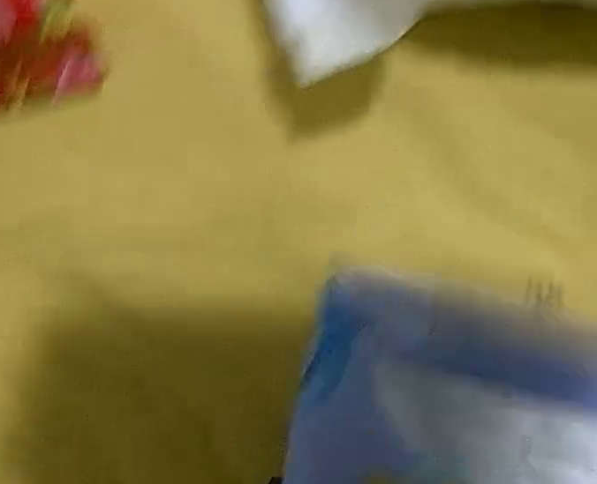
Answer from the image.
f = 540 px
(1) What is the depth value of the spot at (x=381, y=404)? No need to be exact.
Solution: about 7 cm
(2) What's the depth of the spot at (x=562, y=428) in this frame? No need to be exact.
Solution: about 7 cm
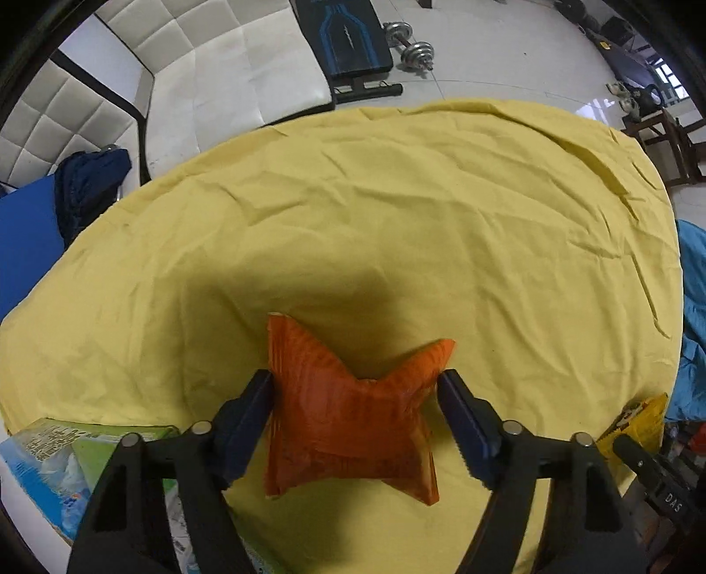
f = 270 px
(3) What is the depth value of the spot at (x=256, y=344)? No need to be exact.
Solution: about 12 cm
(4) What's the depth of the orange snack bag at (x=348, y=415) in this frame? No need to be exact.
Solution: about 9 cm
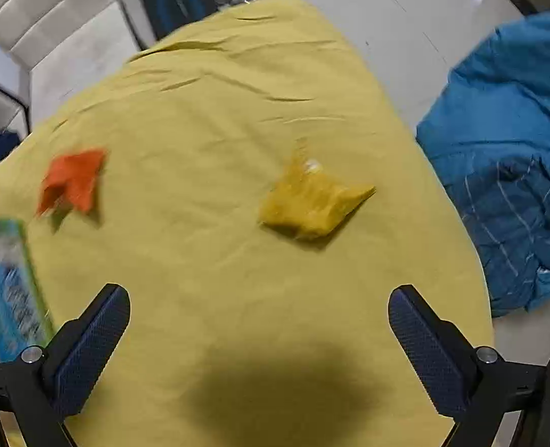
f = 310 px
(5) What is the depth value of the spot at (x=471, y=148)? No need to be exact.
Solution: about 50 cm
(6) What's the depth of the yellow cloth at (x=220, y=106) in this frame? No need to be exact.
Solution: about 30 cm
